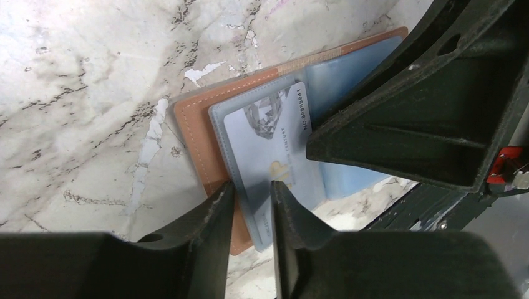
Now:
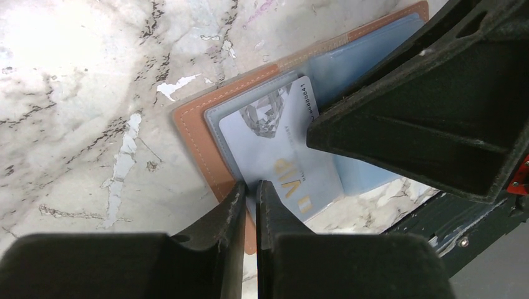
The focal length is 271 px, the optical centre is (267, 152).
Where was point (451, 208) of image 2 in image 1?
[433, 194]
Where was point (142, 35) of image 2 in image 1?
[174, 21]
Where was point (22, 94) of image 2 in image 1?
[54, 75]
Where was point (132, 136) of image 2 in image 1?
[159, 121]
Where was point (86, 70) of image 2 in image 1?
[119, 53]
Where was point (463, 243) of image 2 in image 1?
[443, 226]
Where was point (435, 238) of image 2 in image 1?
[419, 222]
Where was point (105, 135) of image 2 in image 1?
[133, 119]
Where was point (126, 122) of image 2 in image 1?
[154, 107]
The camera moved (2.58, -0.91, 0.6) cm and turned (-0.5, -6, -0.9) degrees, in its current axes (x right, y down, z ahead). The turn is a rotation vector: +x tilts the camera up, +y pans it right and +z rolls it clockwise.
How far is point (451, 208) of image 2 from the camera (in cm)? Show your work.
Match in image 1: (433, 194)
Lens distortion: small
Corrected for the turn = (433, 194) rotated by (0.5, 6, 0.9) degrees = (474, 198)
Parallax in x = 474 - 451 = 23 px
Pixels from centre = 474 - 267 = 207 px
Depth = (focal length * move right - pixels from centre * move ahead) / parallax = (271 * 2.58 - 207 * 0.6) / 23 = (699.18 - 124.2) / 23 = 574.98 / 23 = 25.0 cm
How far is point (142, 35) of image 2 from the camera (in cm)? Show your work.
Match in image 1: (174, 21)
Lens distortion: small
Corrected for the turn = (174, 21) rotated by (0.5, 6, 0.9) degrees = (206, 21)
Parallax in x = 206 - 142 = 64 px
Pixels from centre = 206 - 267 = -61 px
Depth = (focal length * move right - pixels from centre * move ahead) / parallax = (271 * 2.58 - (-61) * 0.6) / 64 = (699.18 - (-36.6)) / 64 = 735.78 / 64 = 11.5 cm
